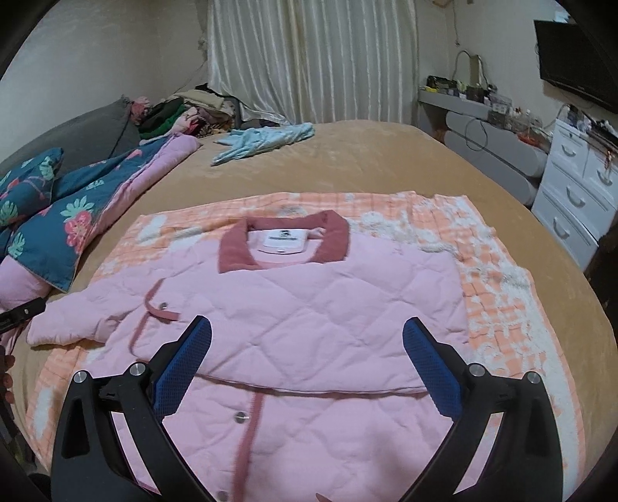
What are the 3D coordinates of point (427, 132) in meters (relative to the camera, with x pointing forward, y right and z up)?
(2.246, 1.407, 1.407)

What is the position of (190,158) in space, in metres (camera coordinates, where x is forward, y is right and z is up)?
(1.105, -0.634, 0.515)

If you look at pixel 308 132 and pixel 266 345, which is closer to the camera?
pixel 266 345

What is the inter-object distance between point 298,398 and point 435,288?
207mm

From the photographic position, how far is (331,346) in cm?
23.4

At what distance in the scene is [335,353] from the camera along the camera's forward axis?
22.7 cm

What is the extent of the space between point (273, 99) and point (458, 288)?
2.557 meters

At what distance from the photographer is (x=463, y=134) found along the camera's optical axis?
1.402 m

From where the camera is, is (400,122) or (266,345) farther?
(400,122)

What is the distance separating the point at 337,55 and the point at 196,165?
77.90 inches

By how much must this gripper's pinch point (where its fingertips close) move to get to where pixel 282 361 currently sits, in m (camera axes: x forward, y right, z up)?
(0.091, -0.026, -0.073)

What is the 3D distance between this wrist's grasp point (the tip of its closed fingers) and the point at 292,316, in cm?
14.1

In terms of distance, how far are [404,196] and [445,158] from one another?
49.7 cm

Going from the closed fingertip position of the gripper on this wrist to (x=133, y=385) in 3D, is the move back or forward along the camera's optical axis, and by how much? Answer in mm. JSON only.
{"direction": "back", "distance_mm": 77}

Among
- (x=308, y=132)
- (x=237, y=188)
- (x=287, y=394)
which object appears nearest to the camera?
(x=287, y=394)

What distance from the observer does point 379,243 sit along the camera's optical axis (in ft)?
1.262

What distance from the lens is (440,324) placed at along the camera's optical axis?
23.3 centimetres

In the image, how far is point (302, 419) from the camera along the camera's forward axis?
195 mm

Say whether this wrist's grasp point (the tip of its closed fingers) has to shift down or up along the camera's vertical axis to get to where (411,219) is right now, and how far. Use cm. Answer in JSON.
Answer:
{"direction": "up", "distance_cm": 10.6}

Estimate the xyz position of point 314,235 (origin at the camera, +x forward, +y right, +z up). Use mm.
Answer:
(427, 13, 32)

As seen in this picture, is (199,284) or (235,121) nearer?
(199,284)

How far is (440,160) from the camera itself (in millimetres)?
763

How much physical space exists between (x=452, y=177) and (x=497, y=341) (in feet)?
1.913

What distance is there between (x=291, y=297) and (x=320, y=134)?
1092mm

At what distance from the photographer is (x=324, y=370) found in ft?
0.699

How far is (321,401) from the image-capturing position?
0.687ft

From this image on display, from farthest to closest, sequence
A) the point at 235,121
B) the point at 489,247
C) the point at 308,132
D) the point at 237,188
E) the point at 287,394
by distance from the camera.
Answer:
1. the point at 235,121
2. the point at 308,132
3. the point at 237,188
4. the point at 489,247
5. the point at 287,394
